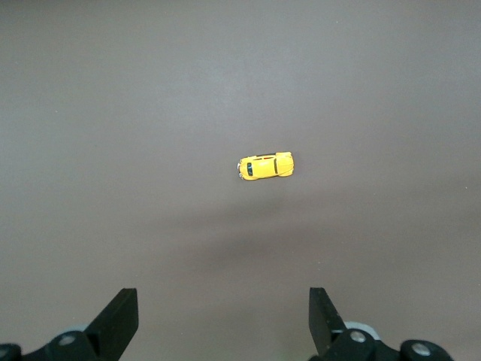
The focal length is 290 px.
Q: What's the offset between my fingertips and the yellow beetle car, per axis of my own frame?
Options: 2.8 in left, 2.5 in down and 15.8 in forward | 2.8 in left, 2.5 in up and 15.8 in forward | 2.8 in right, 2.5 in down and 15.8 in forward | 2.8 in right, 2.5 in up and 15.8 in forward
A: 2.8 in right, 2.5 in up and 15.8 in forward
